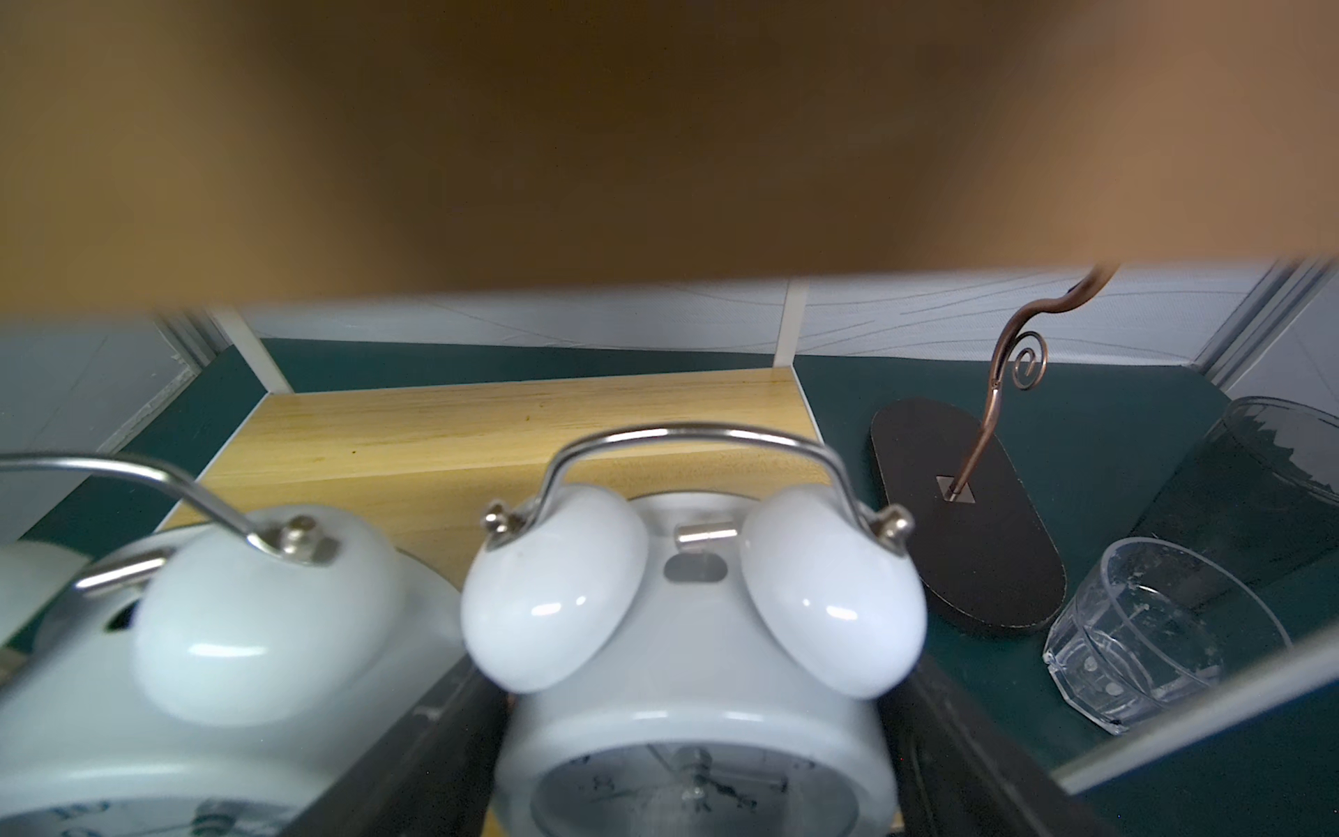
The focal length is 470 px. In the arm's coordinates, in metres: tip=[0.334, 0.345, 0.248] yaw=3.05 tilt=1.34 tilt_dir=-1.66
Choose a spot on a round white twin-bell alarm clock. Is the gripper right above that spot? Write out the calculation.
Round white twin-bell alarm clock: at (699, 632)
Where the gripper would land: (701, 683)
Offset right in the picture ~ -0.001 m
Offset up in the picture ~ -0.002 m
Picture right, in the arm's axes = (cos(yaw), sin(yaw)) = (cos(3.05), sin(3.05)) = (-0.996, 0.091)
Picture up, in the arm's axes = (-sin(yaw), cos(yaw)) = (-0.091, -0.996)
Move = offset right * picture right + offset up * picture up = -0.001 * (-0.996, 0.091) + (-0.002) * (-0.091, -0.996) = (0.001, 0.002) m
Goal = tip + move = (0.334, 0.345) + (0.001, 0.002) = (0.335, 0.347) m
Distance to move = sqrt(0.001**2 + 0.002**2) = 0.002 m
Lined up (within 0.02 m)? 0.002 < 0.02, so yes
